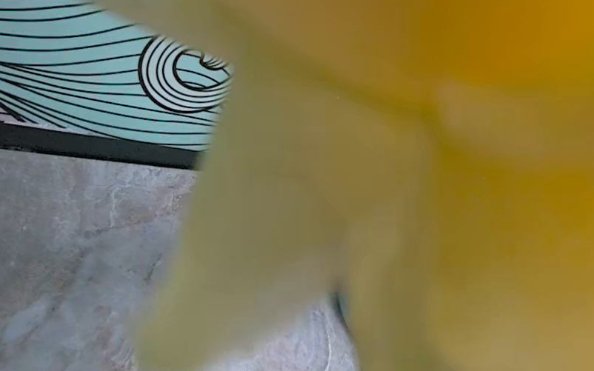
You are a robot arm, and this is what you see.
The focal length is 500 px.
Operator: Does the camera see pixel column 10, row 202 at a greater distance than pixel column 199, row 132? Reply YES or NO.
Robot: NO
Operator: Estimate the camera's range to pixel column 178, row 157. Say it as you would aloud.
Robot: Fifty-two centimetres
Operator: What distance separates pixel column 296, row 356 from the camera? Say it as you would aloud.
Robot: Forty-three centimetres
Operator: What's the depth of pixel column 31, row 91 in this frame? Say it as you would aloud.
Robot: Forty-one centimetres
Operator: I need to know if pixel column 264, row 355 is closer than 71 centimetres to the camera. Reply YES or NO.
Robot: YES
